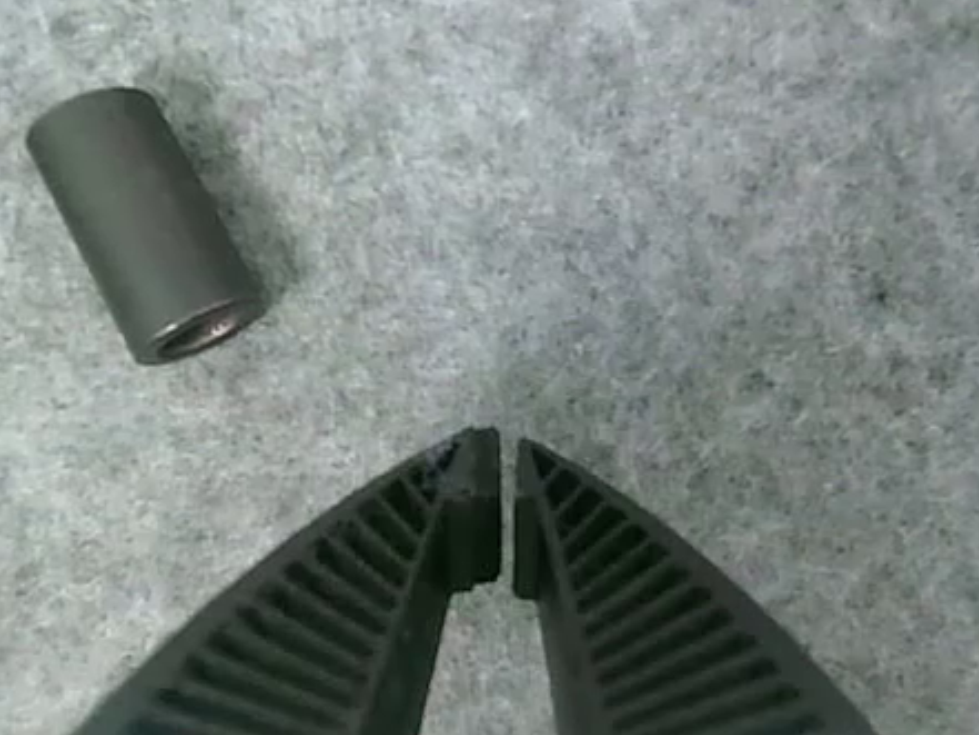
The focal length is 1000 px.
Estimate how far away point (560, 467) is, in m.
0.12
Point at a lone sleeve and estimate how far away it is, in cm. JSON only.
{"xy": [143, 220], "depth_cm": 13.0}
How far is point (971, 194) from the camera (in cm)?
13.9
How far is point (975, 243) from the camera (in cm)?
13.8
